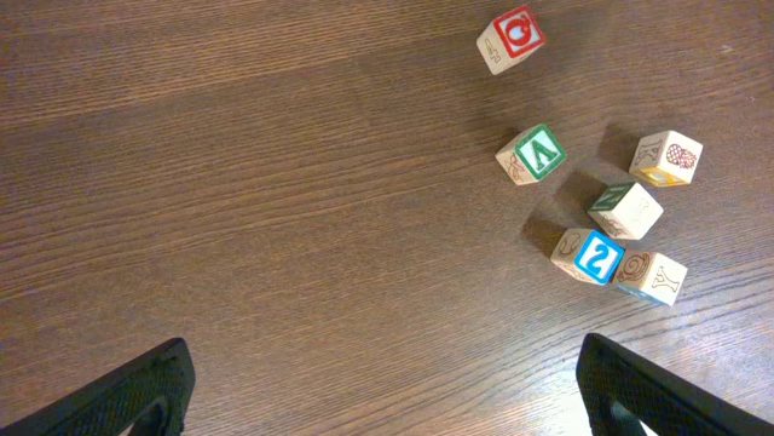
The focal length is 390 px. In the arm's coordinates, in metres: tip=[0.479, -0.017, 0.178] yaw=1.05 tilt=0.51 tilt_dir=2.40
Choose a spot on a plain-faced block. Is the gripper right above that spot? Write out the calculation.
Plain-faced block: pixel (627, 211)
Going straight down, the gripper lands at: (354, 276)
Error right in the picture ≈ 0.193 m
Error up in the picture ≈ 0.048 m
Picture right, in the arm's axes = (cos(yaw), sin(yaw)) = (cos(1.05), sin(1.05)) = (0.498, 0.867)
Picture up, in the arm's axes = (-sin(yaw), cos(yaw)) = (-0.867, 0.498)
Move = error right * picture right + error up * picture up = 0.193 * (0.498, 0.867) + 0.048 * (-0.867, 0.498) = (0.054, 0.191) m
New position = tip + move = (0.479, -0.017) + (0.054, 0.191) = (0.533, 0.174) m
Length of the move = sqrt(0.054^2 + 0.191^2) = 0.198 m
Lined up (within 0.02 m)? 0.198 >= 0.02, so no
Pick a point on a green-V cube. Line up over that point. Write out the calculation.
Green-V cube: pixel (530, 156)
Going straight down, the gripper lands at: (354, 276)
Error right in the picture ≈ 0.118 m
Error up in the picture ≈ 0.084 m
Picture right, in the arm's axes = (cos(yaw), sin(yaw)) = (cos(1.05), sin(1.05)) = (0.498, 0.867)
Picture up, in the arm's axes = (-sin(yaw), cos(yaw)) = (-0.867, 0.498)
Move = error right * picture right + error up * picture up = 0.118 * (0.498, 0.867) + 0.084 * (-0.867, 0.498) = (-0.014, 0.144) m
New position = tip + move = (0.479, -0.017) + (-0.014, 0.144) = (0.465, 0.127) m
Length of the move = sqrt((-0.014)^2 + 0.144^2) = 0.145 m
Lined up already (within 0.02 m)? 0.145 >= 0.02, so no
